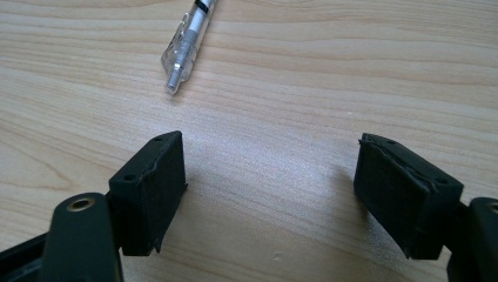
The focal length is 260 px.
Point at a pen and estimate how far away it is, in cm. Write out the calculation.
Location: (180, 53)
Endpoints: (171, 39), (198, 49)
Span in pixels = √((198 − 171)² + (49 − 39)²) = 29 px
Physical span ≈ 1.5 cm
Depth = focal length × physical span / span in pixels = 260 × 1.5 / 29 = 13.4 cm
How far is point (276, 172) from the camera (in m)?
0.107
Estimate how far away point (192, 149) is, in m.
0.112
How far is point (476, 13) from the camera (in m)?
0.157
